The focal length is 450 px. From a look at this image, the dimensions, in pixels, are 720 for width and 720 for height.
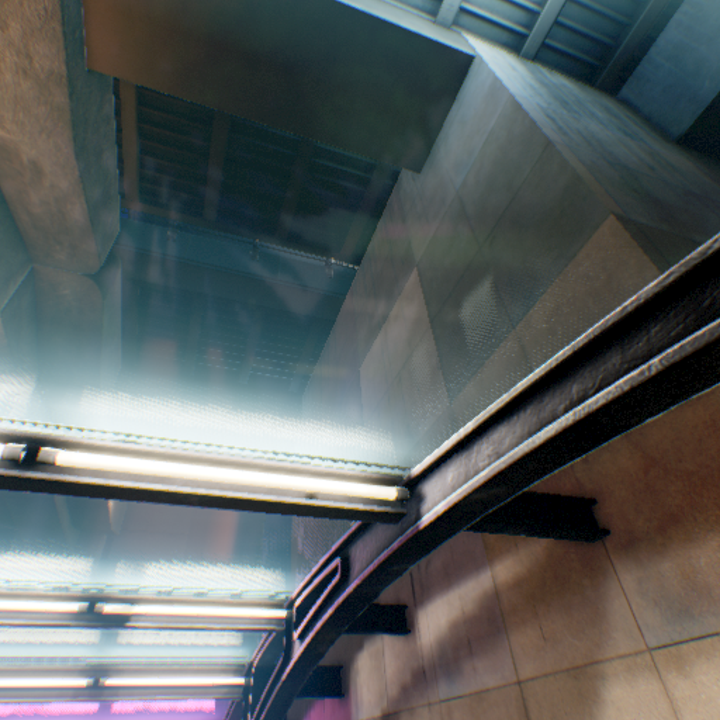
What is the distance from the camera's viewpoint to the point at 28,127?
6.72m

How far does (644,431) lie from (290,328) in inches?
455

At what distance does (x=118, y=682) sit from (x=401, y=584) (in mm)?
4576

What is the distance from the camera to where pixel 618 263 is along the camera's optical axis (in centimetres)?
386

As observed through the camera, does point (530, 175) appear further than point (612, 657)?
Yes

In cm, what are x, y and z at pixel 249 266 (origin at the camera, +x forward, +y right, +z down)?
(1379, -346, -294)

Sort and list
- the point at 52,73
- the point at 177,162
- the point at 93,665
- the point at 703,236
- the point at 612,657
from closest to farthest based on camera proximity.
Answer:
the point at 612,657 → the point at 703,236 → the point at 52,73 → the point at 93,665 → the point at 177,162

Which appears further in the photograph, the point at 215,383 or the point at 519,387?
the point at 215,383

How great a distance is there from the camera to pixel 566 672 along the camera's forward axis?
3.71 meters

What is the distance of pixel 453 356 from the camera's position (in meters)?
6.24

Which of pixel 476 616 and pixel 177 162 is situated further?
pixel 177 162

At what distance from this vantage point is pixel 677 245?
4081 mm

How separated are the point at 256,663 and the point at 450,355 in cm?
574

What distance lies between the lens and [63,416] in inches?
492

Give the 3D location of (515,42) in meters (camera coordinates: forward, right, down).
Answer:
(8.48, 2.96, -6.09)

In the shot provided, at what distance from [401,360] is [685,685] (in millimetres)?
5577

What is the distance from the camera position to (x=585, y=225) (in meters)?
4.29

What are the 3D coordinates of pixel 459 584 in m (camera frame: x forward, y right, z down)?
(5.24, 1.11, 2.53)

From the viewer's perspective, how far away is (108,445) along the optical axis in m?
2.62

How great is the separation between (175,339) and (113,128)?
674 centimetres

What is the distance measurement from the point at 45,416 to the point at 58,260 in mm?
5132

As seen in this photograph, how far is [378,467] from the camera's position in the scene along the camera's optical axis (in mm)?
8073

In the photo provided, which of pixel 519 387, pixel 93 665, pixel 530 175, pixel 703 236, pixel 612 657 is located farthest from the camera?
pixel 93 665
